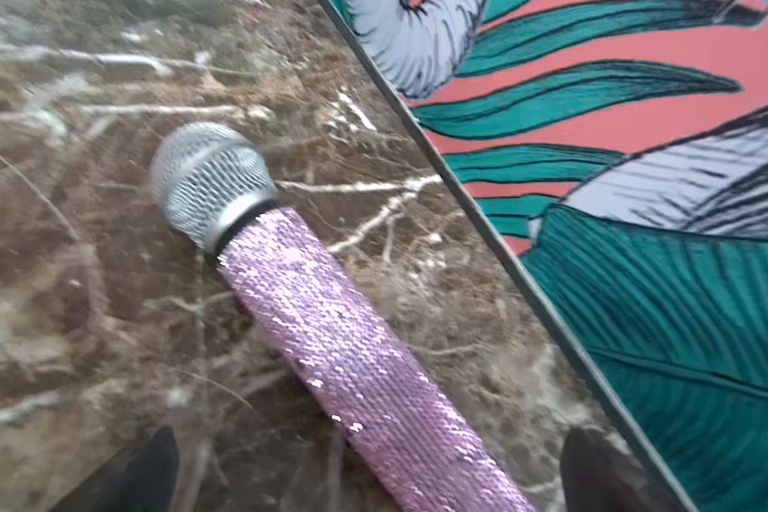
how far ahead along the gripper direction is the pink sequined microphone near x=355, y=354
Roughly is fine. Reply in plain English.
Answer: 45 mm along the approach axis.
hand lined up w/ the pink sequined microphone near x=355, y=354 to within 30 mm? True or false?
Answer: True
